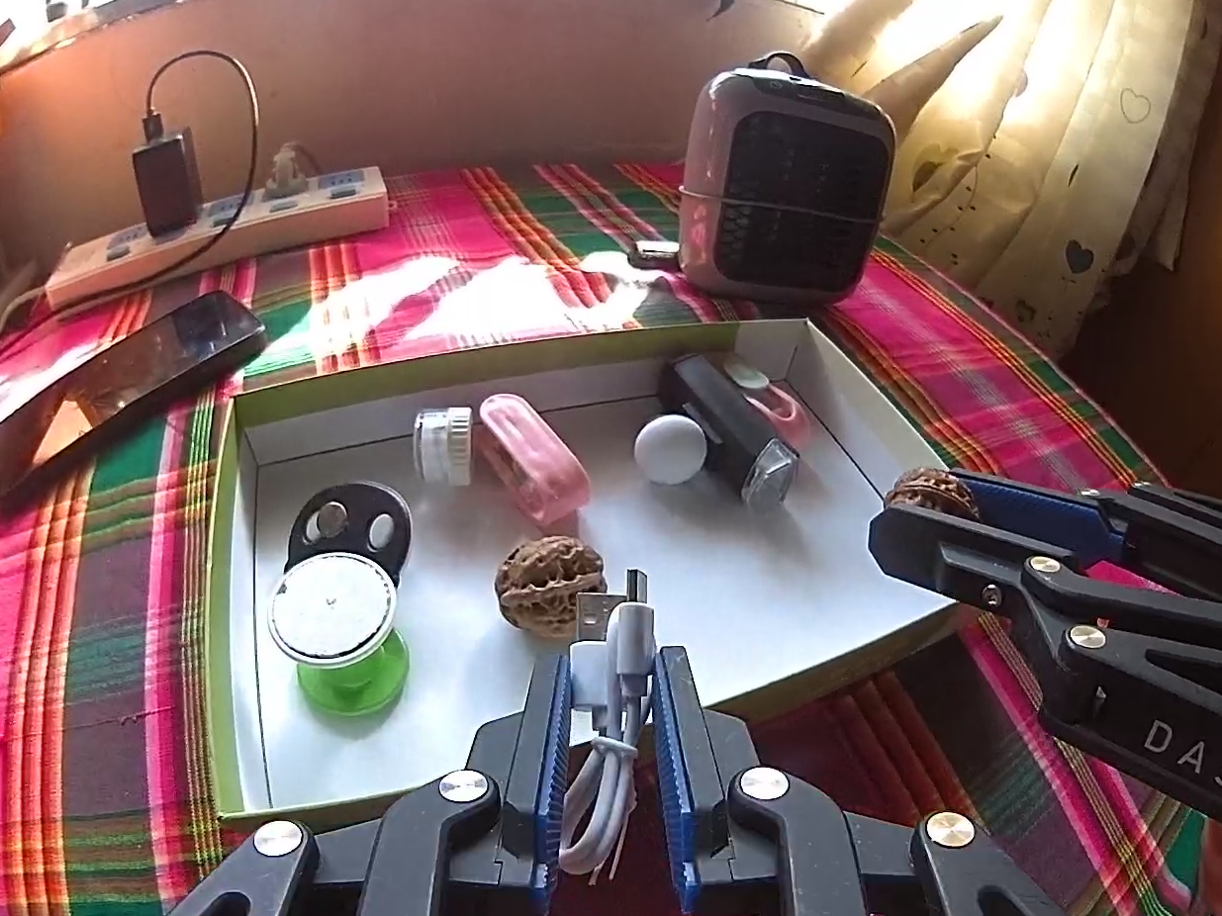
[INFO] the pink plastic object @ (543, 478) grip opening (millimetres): 23
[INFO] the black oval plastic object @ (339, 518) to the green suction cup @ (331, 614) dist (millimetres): 36
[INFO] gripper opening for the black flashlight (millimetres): 24
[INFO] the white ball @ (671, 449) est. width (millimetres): 26
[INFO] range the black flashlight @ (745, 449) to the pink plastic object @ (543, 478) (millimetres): 72
